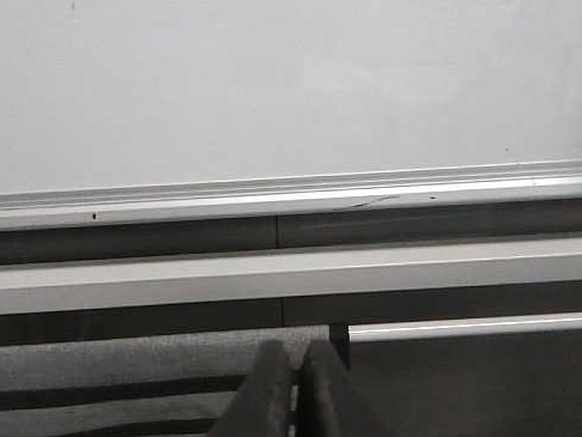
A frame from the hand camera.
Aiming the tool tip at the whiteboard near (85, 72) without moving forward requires 0.086 m left and 0.040 m up.
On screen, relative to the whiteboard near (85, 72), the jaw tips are lower.
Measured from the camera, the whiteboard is 0.251 m away.
